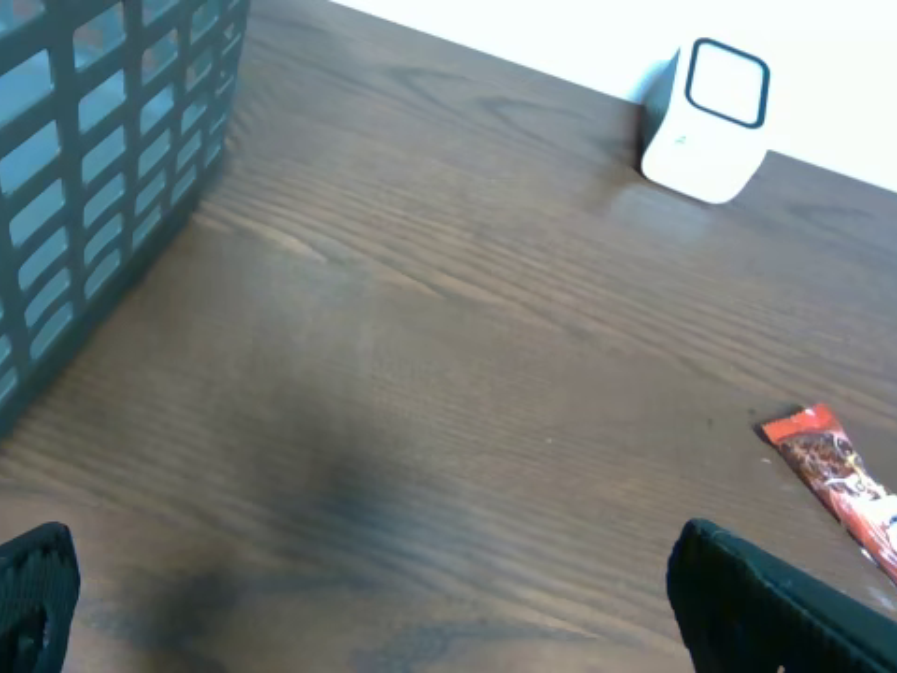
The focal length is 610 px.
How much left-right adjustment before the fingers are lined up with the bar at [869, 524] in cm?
Right by 28.2 centimeters
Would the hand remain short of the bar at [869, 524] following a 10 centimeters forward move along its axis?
Yes
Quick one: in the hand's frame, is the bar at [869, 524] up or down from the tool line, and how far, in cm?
Down by 17.5 centimeters
